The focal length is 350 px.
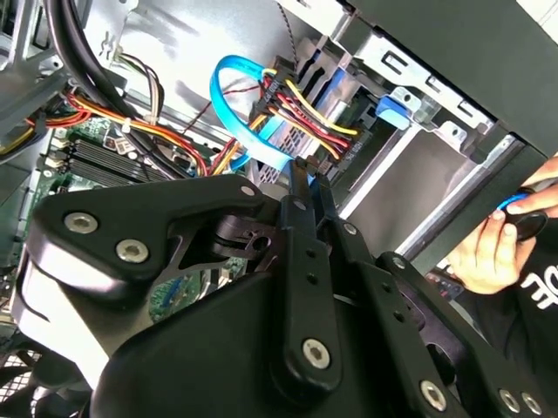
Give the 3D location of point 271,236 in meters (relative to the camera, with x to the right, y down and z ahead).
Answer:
(-0.002, 0.010, 0.116)

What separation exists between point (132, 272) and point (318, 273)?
0.144 ft

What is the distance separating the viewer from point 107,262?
6.5 centimetres

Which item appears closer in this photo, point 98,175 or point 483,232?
point 98,175

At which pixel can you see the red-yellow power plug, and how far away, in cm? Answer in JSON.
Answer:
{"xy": [301, 117], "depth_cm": 16.7}

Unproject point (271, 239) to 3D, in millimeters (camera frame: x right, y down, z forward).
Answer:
(-2, 11, 116)

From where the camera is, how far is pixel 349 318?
0.289ft

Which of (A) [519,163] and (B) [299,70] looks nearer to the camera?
(A) [519,163]

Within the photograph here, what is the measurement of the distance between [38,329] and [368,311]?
0.077 metres

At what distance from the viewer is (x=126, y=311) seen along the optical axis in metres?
0.071

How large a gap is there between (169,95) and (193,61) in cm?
3.7

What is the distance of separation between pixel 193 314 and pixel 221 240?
0.137 ft

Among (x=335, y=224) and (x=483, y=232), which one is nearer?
(x=335, y=224)

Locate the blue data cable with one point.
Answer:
(215, 90)

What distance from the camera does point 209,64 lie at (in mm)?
292

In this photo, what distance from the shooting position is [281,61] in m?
0.264

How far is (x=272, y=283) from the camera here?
87mm

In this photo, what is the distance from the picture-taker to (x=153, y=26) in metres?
0.271

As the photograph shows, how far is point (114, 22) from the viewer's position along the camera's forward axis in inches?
8.44
